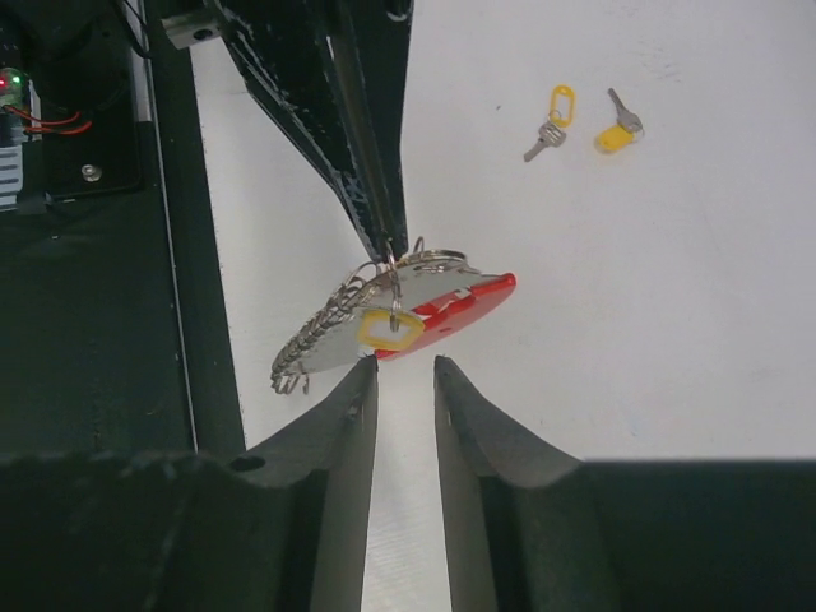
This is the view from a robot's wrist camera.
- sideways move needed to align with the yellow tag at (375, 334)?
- 1.2cm left
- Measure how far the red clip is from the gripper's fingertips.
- roughly 7.5cm
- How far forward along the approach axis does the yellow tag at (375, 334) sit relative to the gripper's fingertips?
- roughly 3.5cm
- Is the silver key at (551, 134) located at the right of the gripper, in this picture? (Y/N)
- Y
